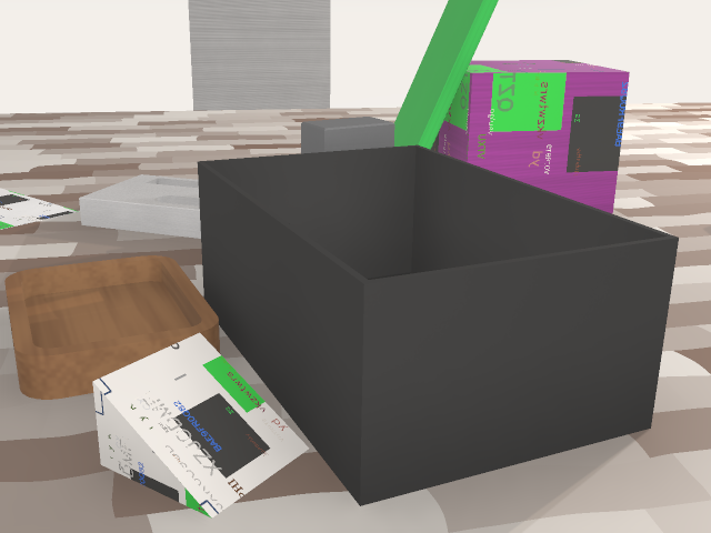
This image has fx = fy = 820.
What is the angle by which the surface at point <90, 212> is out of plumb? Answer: About 0°
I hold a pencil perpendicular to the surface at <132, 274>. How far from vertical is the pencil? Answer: About 90°
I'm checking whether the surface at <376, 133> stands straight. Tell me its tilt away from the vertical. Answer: About 0°
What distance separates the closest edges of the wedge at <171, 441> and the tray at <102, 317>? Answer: About 2.4 centimeters
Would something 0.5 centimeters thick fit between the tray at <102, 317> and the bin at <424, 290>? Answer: Yep
